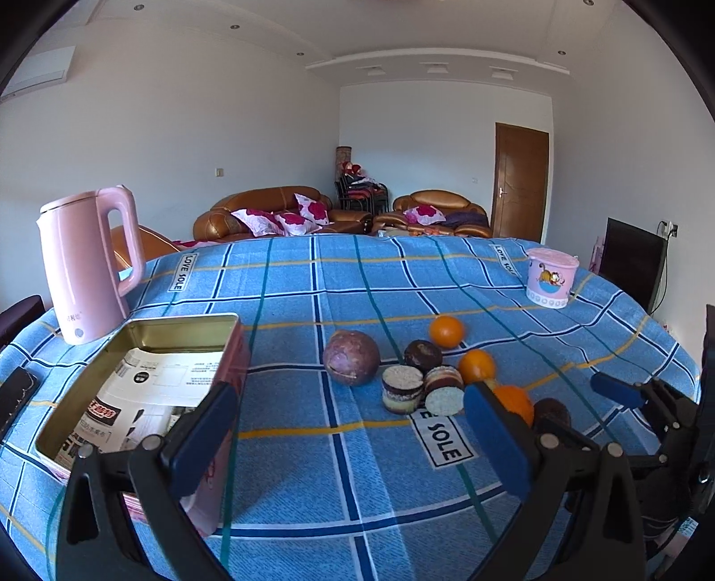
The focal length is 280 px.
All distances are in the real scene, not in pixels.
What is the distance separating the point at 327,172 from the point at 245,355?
14.232 feet

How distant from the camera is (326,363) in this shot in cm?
22.2

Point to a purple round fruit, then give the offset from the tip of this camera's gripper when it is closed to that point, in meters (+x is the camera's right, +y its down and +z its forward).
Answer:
(351, 358), offset (0.001, 0.007, 0.084)

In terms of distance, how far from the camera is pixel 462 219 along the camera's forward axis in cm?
322.3

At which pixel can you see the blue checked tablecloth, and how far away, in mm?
(358, 277), 426 mm

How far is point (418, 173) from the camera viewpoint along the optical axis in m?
3.826

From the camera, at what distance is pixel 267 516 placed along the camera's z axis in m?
0.121

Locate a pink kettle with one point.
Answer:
[87,264]

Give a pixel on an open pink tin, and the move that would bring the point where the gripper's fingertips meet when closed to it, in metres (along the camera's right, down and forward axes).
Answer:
(134, 385), offset (-0.216, 0.045, 0.073)

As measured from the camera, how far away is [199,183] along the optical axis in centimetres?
216.4

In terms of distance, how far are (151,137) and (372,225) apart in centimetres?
287.8

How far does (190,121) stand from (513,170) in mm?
4252

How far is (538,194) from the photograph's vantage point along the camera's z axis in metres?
3.212

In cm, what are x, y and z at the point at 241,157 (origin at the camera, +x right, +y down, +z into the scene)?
(-119.5, -162.8, 251.8)

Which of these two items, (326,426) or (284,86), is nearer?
(326,426)

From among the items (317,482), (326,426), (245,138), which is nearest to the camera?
(317,482)

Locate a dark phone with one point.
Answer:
(14,398)

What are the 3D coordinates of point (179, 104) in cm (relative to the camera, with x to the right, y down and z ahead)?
(-156.5, -184.9, 162.8)

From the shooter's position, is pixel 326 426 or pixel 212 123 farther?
pixel 212 123

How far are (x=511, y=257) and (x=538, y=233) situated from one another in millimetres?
4073

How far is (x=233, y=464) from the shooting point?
15.5 centimetres

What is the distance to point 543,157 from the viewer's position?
2924 mm
